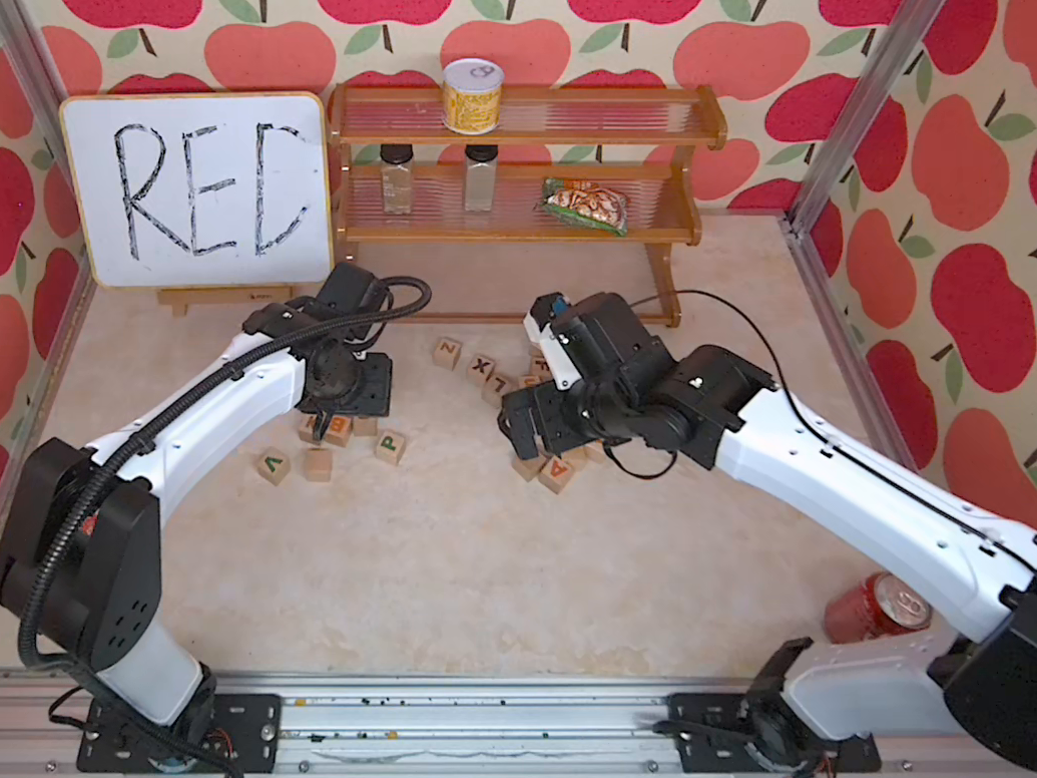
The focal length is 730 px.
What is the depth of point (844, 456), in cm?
48.7
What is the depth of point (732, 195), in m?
1.24
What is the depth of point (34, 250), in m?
1.06
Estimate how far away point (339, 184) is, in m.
1.02
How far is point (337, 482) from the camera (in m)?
0.93
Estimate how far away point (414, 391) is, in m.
1.02
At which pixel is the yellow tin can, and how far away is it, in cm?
(473, 91), 88.1 cm
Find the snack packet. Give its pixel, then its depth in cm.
(606, 206), 95.3 cm
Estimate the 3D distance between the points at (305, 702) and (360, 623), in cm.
9.6
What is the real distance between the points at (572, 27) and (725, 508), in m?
0.67
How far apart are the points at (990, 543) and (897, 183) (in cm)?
74.5
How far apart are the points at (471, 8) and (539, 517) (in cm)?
67.6
